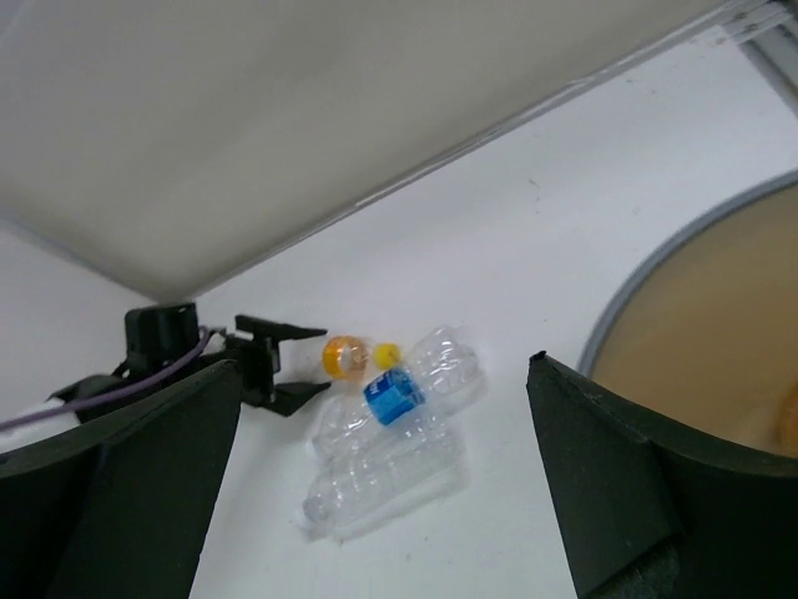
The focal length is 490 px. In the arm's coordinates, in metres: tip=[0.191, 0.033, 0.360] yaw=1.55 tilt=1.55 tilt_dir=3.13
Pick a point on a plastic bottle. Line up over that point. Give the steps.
Plastic bottle: at (442, 365)
Going straight down, the gripper lands at: (648, 558)
Offset right in the image ≈ -0.161 m
Offset up in the image ≈ 0.223 m
Image right, in the arm's axes = (cos(yaw), sin(yaw)) = (cos(1.55), sin(1.55)) = (0.021, 1.000)
Image up, in the arm's axes = (-sin(yaw), cos(yaw)) = (-1.000, 0.021)
Move = offset right × image right + offset up × image up = -0.161 × (0.021, 1.000) + 0.223 × (-1.000, 0.021) = (-0.226, -0.156) m
Goal = tip + move = (0.191, 0.033) + (-0.226, -0.156) = (-0.035, -0.123) m
Length of the move = √((-0.226)² + (-0.156)²) = 0.275 m
Lined up to begin with (within 0.02 m)? 0.275 ≥ 0.02, so no
